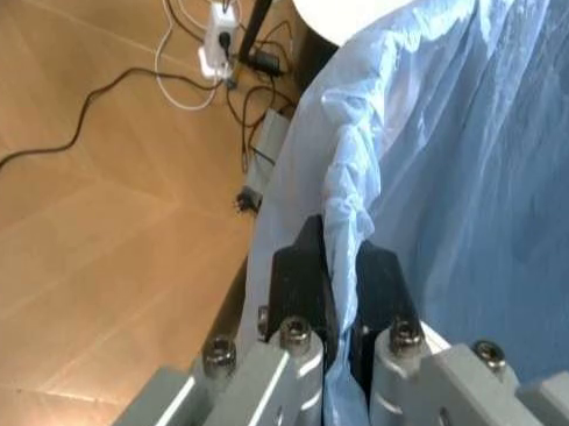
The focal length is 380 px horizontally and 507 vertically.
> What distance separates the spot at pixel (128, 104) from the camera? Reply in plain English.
The z-distance from the camera to the spot at pixel (128, 104) is 106.4 centimetres.
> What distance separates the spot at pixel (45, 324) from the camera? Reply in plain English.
The z-distance from the camera to the spot at pixel (45, 324) is 77.6 centimetres.
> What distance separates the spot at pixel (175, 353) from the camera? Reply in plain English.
The z-distance from the camera to the spot at pixel (175, 353) is 83.8 centimetres.
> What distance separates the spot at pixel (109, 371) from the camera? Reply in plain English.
The z-distance from the camera to the spot at pixel (109, 371) is 78.0 centimetres.
